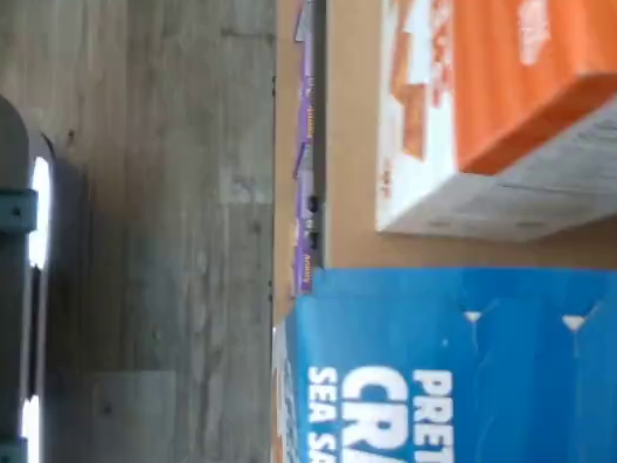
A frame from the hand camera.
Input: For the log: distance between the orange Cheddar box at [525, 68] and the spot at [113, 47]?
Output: Best guess: 100.7 cm.
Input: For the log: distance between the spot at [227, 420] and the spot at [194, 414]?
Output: Best guess: 4.7 cm.
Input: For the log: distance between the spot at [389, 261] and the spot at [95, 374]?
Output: Best guess: 77.1 cm.
